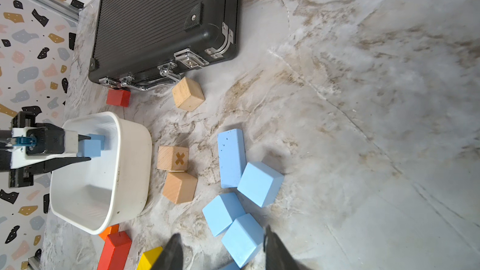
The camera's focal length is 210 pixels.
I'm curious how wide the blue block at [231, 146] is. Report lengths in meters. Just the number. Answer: 0.031
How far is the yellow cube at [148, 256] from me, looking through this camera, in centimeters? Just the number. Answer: 27.4
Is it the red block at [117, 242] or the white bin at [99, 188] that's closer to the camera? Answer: red block
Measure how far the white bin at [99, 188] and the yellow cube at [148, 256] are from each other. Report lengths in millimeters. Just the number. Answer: 213
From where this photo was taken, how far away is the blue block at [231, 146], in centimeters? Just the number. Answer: 23.7
